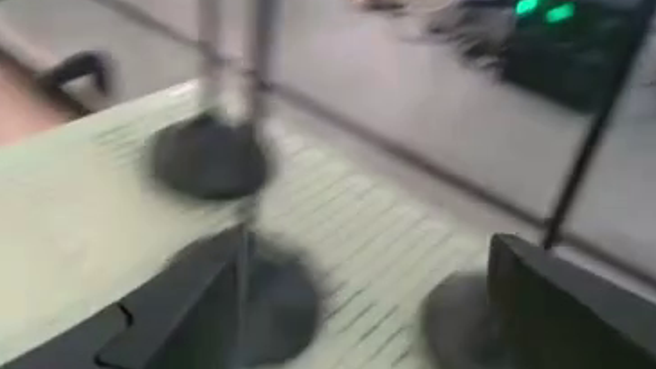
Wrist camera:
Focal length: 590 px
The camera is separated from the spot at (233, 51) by 2468 millimetres.
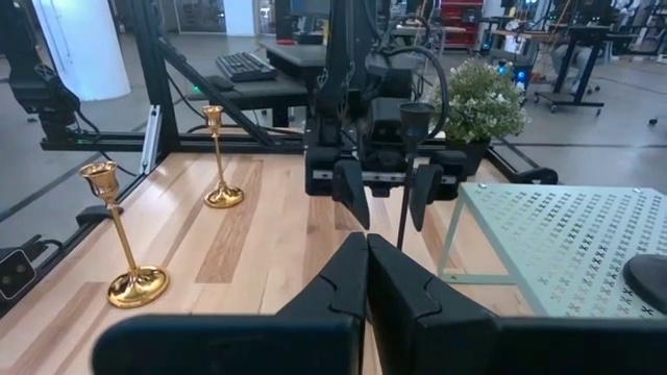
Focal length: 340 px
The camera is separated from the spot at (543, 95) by 3998 millimetres.
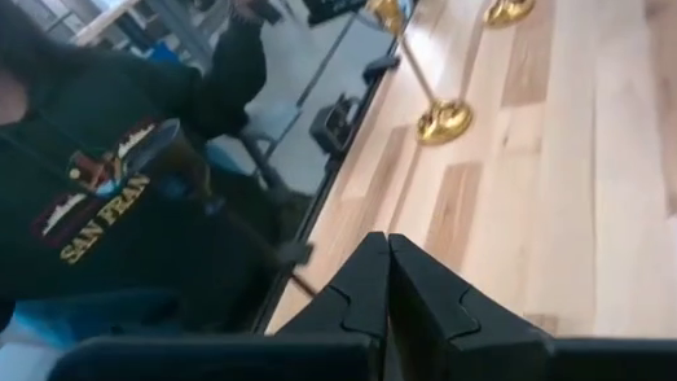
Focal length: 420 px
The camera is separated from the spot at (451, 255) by 345 millimetres.
